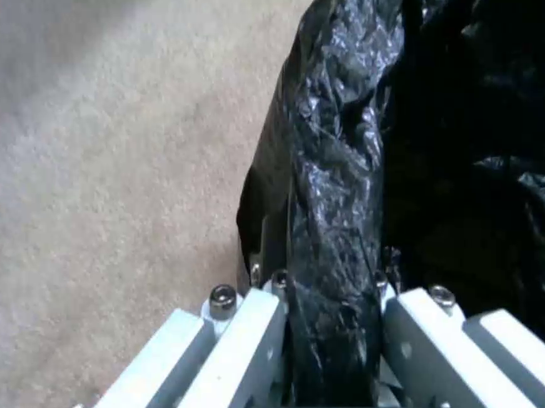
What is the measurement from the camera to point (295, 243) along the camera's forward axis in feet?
0.322

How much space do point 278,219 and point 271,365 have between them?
0.047 m

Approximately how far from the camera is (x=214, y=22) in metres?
0.432

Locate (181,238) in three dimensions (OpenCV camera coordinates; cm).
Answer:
(-10.3, 3.0, 35.1)

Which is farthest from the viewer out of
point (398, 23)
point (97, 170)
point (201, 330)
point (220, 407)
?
point (97, 170)

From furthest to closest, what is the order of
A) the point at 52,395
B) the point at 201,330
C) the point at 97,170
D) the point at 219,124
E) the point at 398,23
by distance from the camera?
1. the point at 219,124
2. the point at 97,170
3. the point at 52,395
4. the point at 398,23
5. the point at 201,330

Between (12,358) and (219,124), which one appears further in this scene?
(219,124)

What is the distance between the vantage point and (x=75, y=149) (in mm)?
345

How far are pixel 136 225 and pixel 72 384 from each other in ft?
0.425

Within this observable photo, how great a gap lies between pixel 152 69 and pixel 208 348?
37.0 centimetres

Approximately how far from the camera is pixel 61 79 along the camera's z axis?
35.4cm

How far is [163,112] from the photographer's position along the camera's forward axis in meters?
0.382

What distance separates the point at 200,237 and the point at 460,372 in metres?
0.315

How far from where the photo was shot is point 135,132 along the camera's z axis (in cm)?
36.8

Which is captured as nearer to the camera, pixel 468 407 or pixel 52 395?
pixel 468 407

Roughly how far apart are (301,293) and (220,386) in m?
0.035

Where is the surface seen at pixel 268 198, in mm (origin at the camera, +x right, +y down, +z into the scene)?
(-2, -2, 147)

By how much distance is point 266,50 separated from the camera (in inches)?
17.28

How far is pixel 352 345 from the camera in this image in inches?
3.52

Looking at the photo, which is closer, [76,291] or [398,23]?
[398,23]

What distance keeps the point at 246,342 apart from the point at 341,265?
3.4 centimetres

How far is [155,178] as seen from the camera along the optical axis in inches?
14.19

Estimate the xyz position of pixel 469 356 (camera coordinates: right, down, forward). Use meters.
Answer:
(0.045, 0.026, 0.068)
